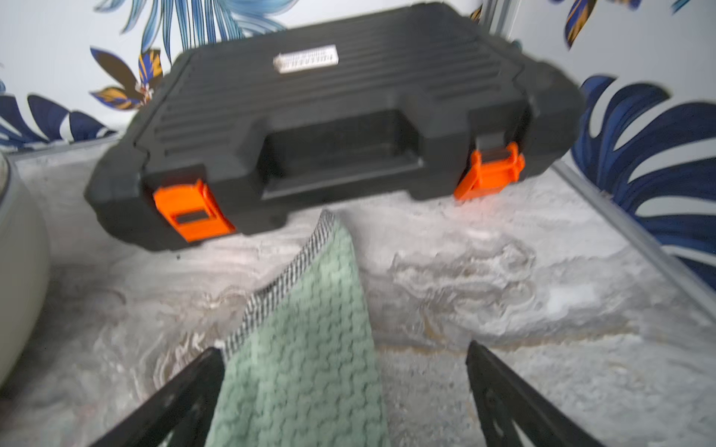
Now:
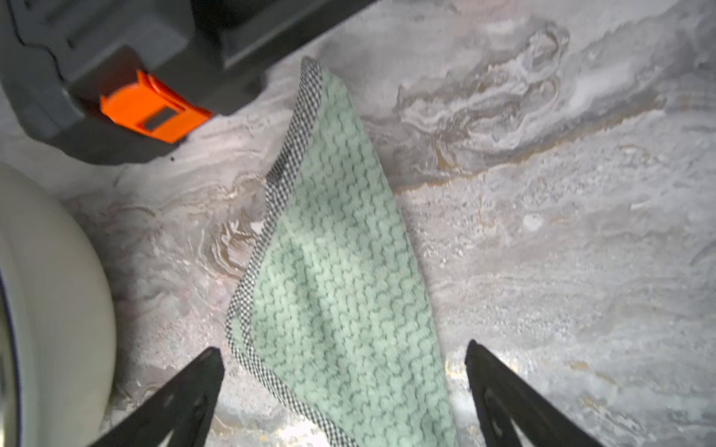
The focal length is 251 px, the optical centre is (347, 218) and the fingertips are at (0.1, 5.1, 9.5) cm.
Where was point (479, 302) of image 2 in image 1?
out of view
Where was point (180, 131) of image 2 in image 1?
[201, 234]
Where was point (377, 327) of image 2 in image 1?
out of view
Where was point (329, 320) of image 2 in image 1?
out of view
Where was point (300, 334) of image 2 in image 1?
out of view
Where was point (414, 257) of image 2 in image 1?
[387, 438]
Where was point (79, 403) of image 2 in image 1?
out of view
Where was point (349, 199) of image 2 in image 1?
[329, 339]
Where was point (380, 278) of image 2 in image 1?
out of view
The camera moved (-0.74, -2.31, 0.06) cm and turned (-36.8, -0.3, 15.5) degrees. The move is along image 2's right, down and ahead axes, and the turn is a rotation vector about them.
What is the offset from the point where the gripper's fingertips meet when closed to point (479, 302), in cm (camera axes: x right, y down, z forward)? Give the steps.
Match in image 1: out of view, so can't triangulate
Estimated depth ≈ 15.9 cm
Right of the camera ≈ 8.4 cm
Down from the camera ≈ 5.0 cm
Offset = (right, down, depth) - fingertips = (8.4, 5.0, 15.9) - (0.1, 5.1, 9.5) = (8.3, -0.1, 6.4) cm
Between the fingers? no
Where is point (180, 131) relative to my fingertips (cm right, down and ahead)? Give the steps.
Match in image 1: (201, 234)
Lens distortion: small, but non-square pixels can throw off triangulation
Estimated depth ≈ 17.9 cm
Right of the camera ≈ -11.9 cm
Down from the camera ≈ -5.8 cm
Offset = (right, down, depth) - fingertips = (-11.9, -5.8, 17.9) - (0.1, 5.1, 9.5) = (-12.0, -10.9, 8.4) cm
Between the fingers? no
